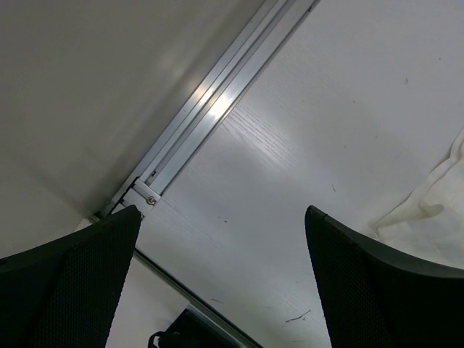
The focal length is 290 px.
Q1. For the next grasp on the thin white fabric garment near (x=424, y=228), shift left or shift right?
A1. Right.

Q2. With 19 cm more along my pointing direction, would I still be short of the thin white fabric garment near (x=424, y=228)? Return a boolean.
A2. False

